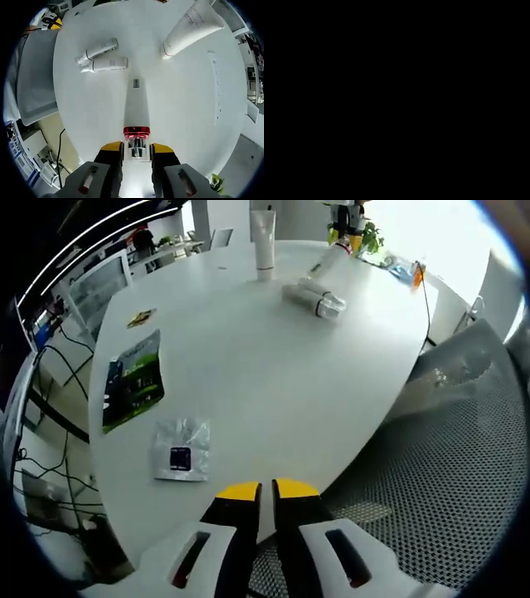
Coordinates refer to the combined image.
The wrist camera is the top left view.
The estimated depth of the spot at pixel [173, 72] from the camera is 21.1 centimetres.
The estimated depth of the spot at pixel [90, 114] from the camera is 21.8 centimetres.
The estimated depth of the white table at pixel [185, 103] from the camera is 22.9 centimetres.
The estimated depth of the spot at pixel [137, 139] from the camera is 10.3 centimetres.
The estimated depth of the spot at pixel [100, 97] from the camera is 21.1 centimetres.
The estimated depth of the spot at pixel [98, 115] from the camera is 22.0 centimetres.
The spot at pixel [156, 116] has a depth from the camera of 23.0 centimetres.
